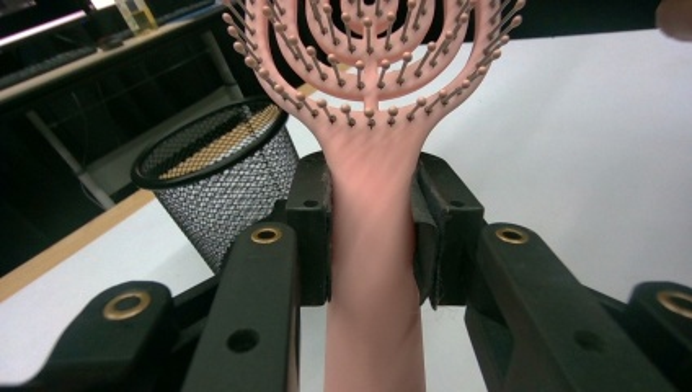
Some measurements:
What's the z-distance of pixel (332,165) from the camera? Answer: The camera is 9.3 centimeters from pixel (332,165).
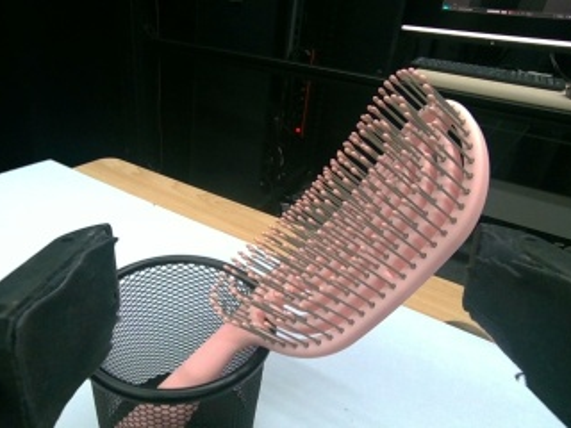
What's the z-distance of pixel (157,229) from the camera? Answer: The camera is 40.5 centimeters from pixel (157,229).
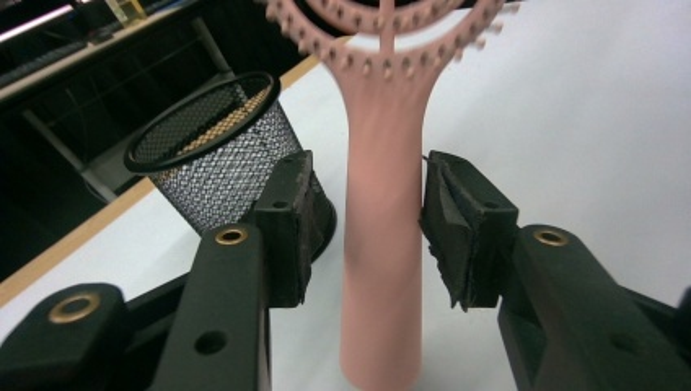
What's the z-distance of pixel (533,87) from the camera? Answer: The camera is 28.0 centimeters from pixel (533,87).
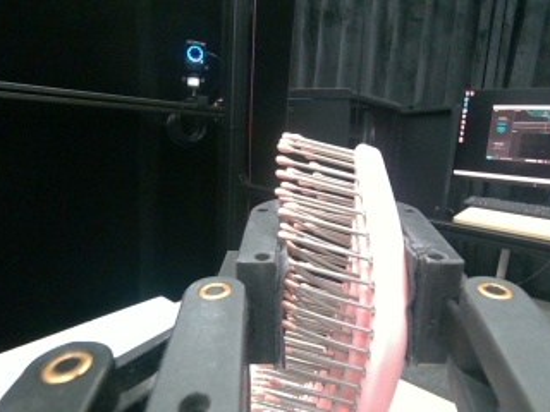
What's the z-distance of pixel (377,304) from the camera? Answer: The camera is 8.1 centimeters from pixel (377,304).
